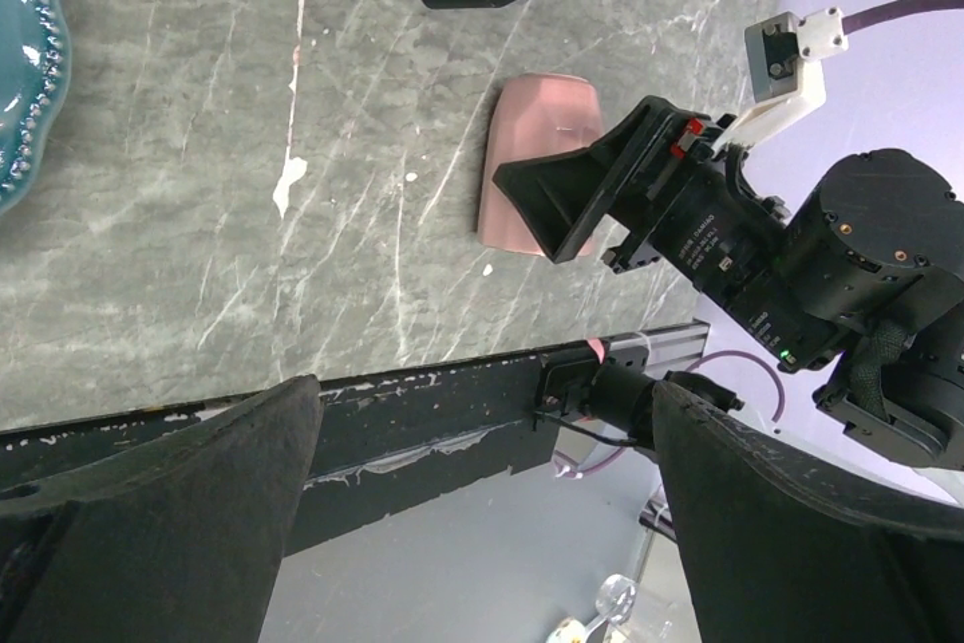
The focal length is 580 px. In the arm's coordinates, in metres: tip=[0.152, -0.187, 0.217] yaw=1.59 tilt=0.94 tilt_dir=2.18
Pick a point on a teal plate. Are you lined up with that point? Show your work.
Teal plate: at (6, 60)
Going straight down, the gripper lands at: (166, 240)
Error right in the image ≈ -0.048 m
Error up in the image ≈ 0.077 m
Image right, in the arm's axes = (cos(yaw), sin(yaw)) = (cos(1.59), sin(1.59)) = (-0.019, 1.000)
Image up, in the arm's axes = (-sin(yaw), cos(yaw)) = (-1.000, -0.019)
Move = error right × image right + error up × image up = -0.048 × (-0.019, 1.000) + 0.077 × (-1.000, -0.019) = (-0.076, -0.049) m
New position = tip + move = (0.152, -0.187) + (-0.076, -0.049) = (0.076, -0.236) m
Length of the move = √((-0.076)² + (-0.049)²) = 0.090 m
Lined up (within 0.02 m)? 0.090 ≥ 0.02, so no
